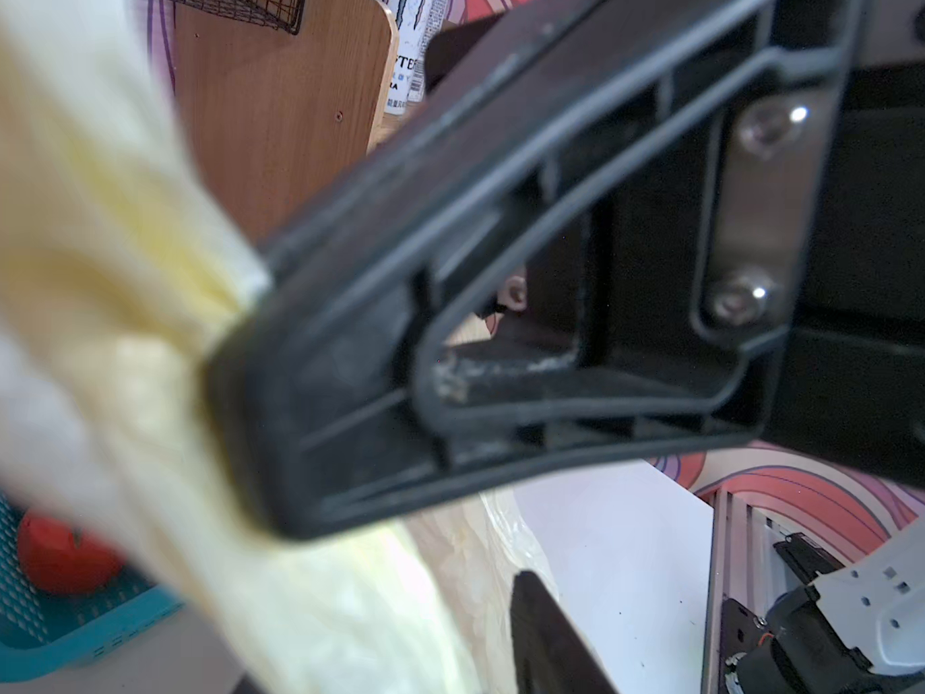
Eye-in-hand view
The Euclidean distance from the gripper fingertips to the teal basket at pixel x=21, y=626 is 32.0 cm.
Aligning the TCP with the red tomato requires a shift to the left.
The gripper's remaining advance to be level with the red tomato is 15.8 cm.
